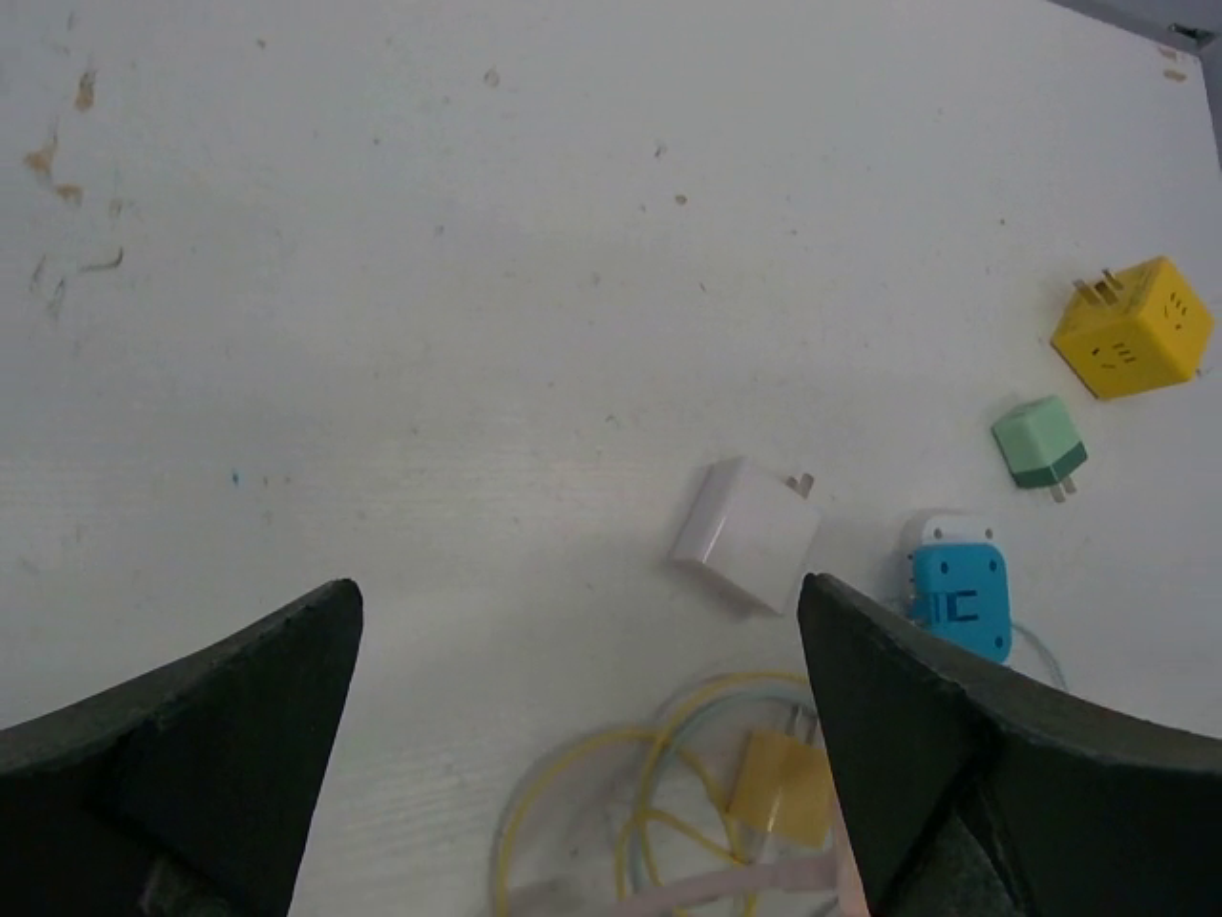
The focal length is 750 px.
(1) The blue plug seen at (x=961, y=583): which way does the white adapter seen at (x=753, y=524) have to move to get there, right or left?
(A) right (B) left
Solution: A
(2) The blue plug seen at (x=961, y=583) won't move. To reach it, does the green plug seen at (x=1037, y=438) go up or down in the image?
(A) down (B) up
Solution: A
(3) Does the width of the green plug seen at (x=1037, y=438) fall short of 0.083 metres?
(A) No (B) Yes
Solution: B
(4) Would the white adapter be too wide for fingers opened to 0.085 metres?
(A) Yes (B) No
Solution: B
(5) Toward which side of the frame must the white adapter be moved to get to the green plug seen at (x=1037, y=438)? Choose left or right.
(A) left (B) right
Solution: B
